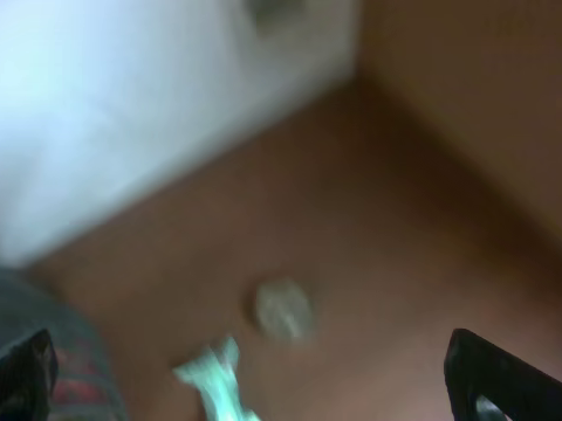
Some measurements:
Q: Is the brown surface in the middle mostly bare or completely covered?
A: mostly bare
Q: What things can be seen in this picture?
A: a brown surface, a white wall-like surface, a small pale roundish object, a pale greenish object, a dark object with a reddish patch, black gripper tips
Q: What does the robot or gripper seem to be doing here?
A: It seems to be hovering over a brown surface with small objects on it, but the exact task isn't clear.
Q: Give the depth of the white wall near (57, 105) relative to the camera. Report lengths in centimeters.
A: 43.2cm
